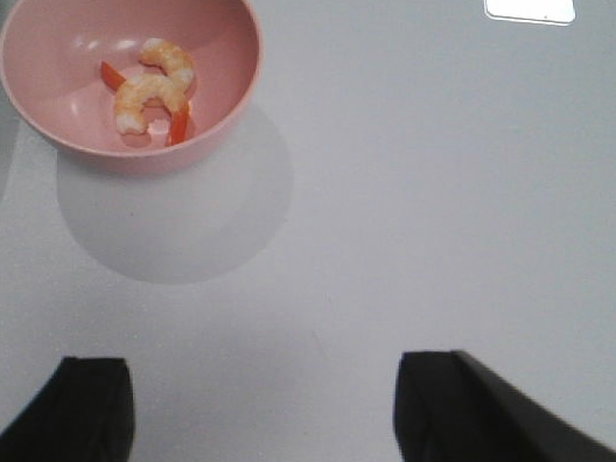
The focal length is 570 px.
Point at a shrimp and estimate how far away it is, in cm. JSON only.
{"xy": [161, 54], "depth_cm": 34.6}
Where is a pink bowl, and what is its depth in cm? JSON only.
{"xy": [76, 21], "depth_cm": 33.0}
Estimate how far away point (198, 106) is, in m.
0.339
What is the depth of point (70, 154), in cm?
28.6
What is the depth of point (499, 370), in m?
0.303
